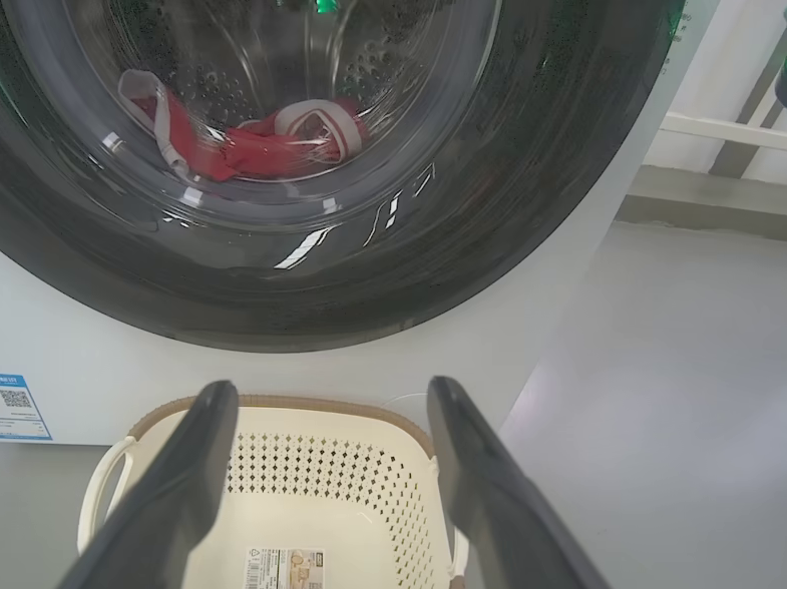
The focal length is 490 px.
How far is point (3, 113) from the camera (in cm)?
31.1
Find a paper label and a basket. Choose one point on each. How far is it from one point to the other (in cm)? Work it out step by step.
Paper label: pixel (285, 576), depth ≈ 50.7 cm
Basket: pixel (329, 501), depth ≈ 57.0 cm
Difference across the image ≈ 7.4 cm
Depth difference = 57.0 − 50.7 = 6.3 cm
Straight-line distance = √(difference across the image² + depth difference²) = √(7.4² + 6.3²) = 9.7 cm
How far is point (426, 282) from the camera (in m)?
0.380
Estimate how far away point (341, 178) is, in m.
0.416
